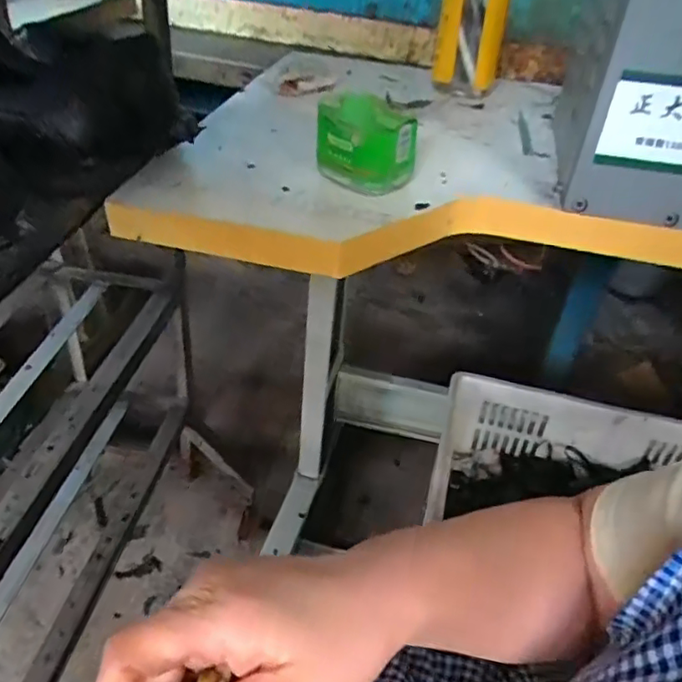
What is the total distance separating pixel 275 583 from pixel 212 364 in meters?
1.09

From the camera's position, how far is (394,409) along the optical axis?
3.812 feet

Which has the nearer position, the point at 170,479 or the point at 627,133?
the point at 627,133

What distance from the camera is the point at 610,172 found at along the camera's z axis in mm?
527

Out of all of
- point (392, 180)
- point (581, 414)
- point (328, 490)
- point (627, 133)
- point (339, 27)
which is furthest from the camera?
point (328, 490)

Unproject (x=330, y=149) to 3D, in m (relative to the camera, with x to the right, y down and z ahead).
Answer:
(-0.010, -0.182, 0.563)

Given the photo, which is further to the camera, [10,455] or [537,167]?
[10,455]

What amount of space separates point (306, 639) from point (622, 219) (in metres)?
0.49

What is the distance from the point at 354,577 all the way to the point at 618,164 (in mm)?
443

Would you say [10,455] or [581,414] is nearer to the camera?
[581,414]

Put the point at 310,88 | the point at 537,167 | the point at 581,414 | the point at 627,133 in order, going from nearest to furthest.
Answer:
the point at 627,133
the point at 537,167
the point at 310,88
the point at 581,414

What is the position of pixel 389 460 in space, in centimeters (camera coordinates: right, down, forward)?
(10.1, 25.2, 124.9)

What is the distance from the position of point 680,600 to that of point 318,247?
36.1cm

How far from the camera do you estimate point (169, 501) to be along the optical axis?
1101 millimetres

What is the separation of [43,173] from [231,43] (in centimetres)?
82.0

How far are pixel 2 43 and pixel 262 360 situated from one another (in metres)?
0.88

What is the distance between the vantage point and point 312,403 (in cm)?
107.6

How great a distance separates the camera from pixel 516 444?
1.08 meters

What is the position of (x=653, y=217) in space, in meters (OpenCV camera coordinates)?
(0.289, -0.114, 0.550)

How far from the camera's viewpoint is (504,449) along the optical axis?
42.90 inches

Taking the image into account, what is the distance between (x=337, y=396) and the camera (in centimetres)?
114.8

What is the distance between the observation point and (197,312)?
1.24 metres

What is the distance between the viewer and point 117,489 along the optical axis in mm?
1173
